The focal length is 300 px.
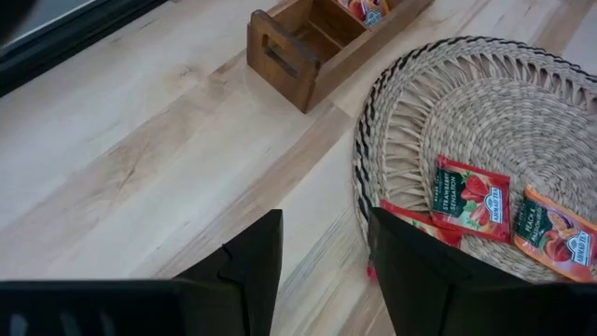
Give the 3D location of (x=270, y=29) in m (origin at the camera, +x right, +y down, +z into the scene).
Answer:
(-0.023, -0.110, 0.234)

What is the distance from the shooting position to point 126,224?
0.718 ft

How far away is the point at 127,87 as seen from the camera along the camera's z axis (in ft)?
0.848

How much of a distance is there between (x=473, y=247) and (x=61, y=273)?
1.028 feet

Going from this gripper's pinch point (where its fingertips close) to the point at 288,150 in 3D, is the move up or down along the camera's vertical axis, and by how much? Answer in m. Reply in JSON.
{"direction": "up", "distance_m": 0.037}

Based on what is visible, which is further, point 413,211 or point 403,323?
point 413,211

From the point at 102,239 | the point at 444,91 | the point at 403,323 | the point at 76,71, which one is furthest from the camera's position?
the point at 444,91

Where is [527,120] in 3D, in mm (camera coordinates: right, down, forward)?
(242, -54, 318)

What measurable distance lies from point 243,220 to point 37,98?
0.193 m

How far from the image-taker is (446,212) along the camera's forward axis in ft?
0.846

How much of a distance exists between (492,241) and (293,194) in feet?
0.585

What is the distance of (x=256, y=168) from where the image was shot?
9.93 inches

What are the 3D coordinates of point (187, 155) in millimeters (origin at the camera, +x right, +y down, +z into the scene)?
(-91, -13, 246)

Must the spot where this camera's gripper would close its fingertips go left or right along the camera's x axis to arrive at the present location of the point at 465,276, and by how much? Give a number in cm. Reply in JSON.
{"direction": "right", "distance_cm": 2.3}

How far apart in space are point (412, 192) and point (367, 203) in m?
0.044

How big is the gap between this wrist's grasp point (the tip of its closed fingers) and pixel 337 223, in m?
0.141

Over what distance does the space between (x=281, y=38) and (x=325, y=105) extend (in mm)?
78

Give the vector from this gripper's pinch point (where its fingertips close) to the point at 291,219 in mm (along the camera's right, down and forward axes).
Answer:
(-17, 19, 132)

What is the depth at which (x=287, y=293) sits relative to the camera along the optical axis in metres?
0.221

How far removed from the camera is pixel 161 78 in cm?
26.7

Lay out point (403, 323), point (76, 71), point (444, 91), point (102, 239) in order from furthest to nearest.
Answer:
point (444, 91) → point (76, 71) → point (102, 239) → point (403, 323)

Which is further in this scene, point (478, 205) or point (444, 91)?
point (444, 91)

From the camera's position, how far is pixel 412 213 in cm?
25.5

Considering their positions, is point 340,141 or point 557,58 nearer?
point 340,141

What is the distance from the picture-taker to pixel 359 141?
277 mm

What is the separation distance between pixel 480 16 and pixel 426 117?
0.190 metres

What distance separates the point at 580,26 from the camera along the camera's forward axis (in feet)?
1.326
